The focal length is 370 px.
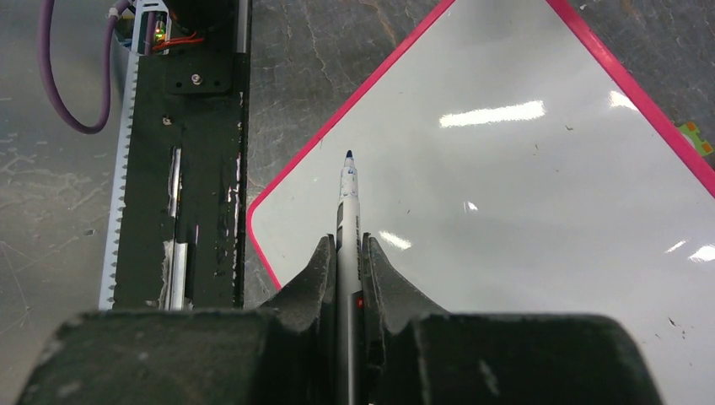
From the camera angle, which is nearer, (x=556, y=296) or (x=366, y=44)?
(x=556, y=296)

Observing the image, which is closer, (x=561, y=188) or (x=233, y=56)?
(x=561, y=188)

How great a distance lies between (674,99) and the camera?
383 millimetres

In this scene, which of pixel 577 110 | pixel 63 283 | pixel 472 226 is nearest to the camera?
pixel 577 110

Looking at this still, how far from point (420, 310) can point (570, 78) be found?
16.1 centimetres

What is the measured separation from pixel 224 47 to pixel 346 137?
0.228 meters

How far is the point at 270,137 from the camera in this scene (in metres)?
0.377

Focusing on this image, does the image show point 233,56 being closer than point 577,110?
No

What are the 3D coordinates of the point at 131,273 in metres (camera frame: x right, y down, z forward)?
(-0.211, 0.066, 0.342)

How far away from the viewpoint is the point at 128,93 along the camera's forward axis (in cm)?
38.7

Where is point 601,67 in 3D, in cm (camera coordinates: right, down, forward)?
(11.6, -6.4, 17.0)

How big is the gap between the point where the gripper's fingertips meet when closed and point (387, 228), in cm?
9.9

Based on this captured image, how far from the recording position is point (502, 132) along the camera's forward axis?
0.198 m

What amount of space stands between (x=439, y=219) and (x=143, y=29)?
0.402m

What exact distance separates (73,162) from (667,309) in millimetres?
486

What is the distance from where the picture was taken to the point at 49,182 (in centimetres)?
36.3

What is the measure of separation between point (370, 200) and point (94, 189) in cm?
29.3

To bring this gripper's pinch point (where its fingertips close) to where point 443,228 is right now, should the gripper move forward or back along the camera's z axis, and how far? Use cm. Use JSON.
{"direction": "forward", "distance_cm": 7.5}

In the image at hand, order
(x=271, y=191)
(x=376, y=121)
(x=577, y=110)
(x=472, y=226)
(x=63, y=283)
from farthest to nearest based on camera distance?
(x=63, y=283)
(x=271, y=191)
(x=376, y=121)
(x=472, y=226)
(x=577, y=110)

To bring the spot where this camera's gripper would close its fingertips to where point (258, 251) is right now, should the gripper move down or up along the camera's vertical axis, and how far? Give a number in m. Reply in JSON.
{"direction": "down", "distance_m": 0.026}

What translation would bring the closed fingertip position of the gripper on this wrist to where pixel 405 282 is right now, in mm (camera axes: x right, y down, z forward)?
(14, 3, -56)

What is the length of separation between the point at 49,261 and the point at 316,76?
1.049 feet

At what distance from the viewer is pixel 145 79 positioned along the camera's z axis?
0.388 m

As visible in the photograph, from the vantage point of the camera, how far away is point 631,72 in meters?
0.391

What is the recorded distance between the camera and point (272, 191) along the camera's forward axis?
0.987 feet

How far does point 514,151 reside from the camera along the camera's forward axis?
0.196m

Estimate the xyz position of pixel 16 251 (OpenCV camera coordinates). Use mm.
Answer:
(-326, 46, 348)
